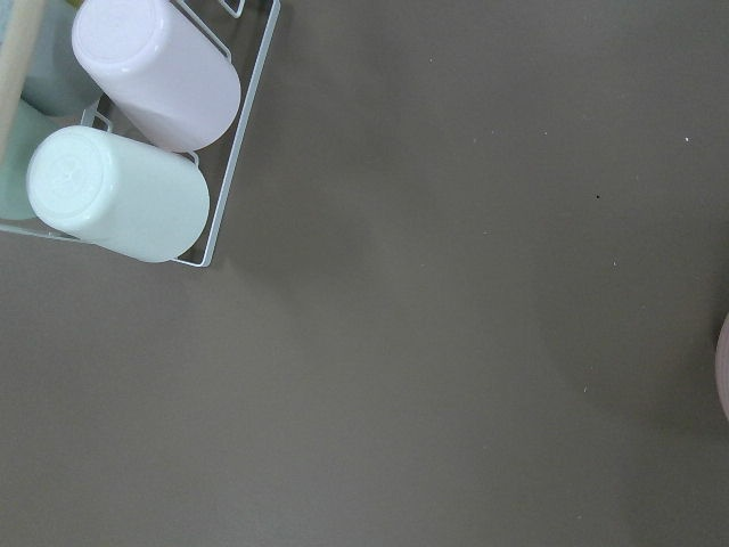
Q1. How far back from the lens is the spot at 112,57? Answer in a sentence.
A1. The spot at 112,57 sits about 27.9cm away.

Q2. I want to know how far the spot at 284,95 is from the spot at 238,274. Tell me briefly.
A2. roughly 15.1cm

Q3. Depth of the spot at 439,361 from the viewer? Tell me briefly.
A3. Roughly 42.3cm from the viewpoint.

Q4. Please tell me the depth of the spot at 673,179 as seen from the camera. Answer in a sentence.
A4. That's 41.1cm.

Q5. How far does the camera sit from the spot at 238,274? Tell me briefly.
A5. Approximately 43.6cm.

